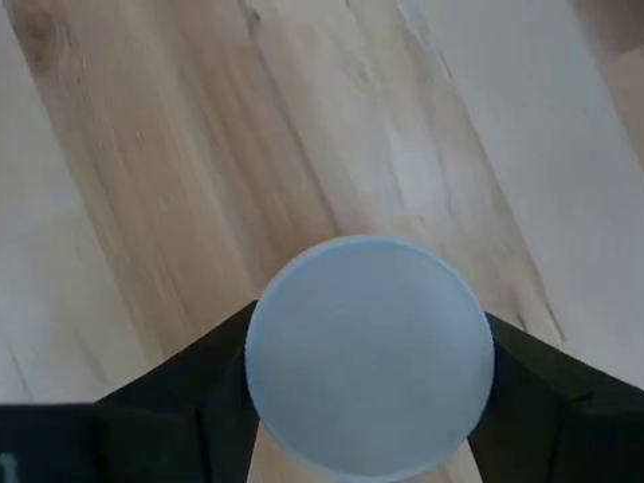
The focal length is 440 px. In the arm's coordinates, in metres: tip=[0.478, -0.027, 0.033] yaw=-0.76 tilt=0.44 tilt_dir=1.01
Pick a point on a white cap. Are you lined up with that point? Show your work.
White cap: at (368, 354)
Spot straight below the gripper: (354, 318)
Gap right in the picture ≈ 0.002 m
Gap up in the picture ≈ -0.002 m
Picture right, in the arm's axes = (cos(yaw), sin(yaw)) = (cos(-0.76), sin(-0.76)) = (0.725, -0.689)
Picture up, in the arm's axes = (-sin(yaw), cos(yaw)) = (0.689, 0.725)
Move = gap right × picture right + gap up × picture up = 0.002 × (0.725, -0.689) + (-0.002) × (0.689, 0.725) = (0.000, -0.003) m
Goal = tip + move = (0.478, -0.027) + (0.000, -0.003) = (0.478, -0.030) m
Length of the move = √(0.000² + (-0.003)²) = 0.003 m
Lined up (within 0.02 m)? 0.003 < 0.02, so yes
